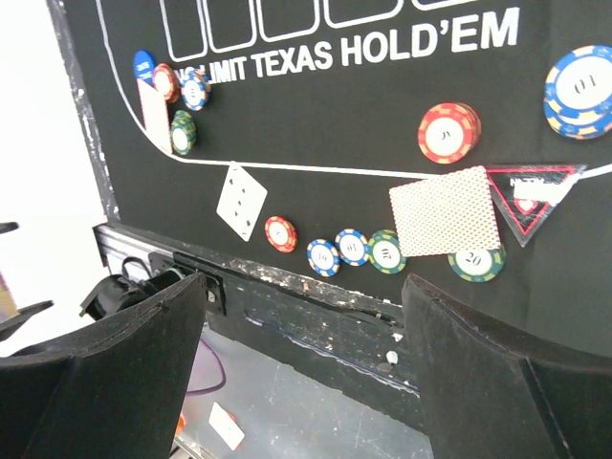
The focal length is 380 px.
How much more distant than point column 401, row 335 is point column 330, row 306?
A. 111 millimetres B. 63 millimetres
Answer:
B
I'd like the distance from the camera to point column 228, row 378.
A. 4607 millimetres B. 1264 millimetres C. 662 millimetres D. 2414 millimetres
Answer:
C
hey which is further back, point column 167, row 330 or point column 107, row 379
A. point column 107, row 379 B. point column 167, row 330
Answer:
B
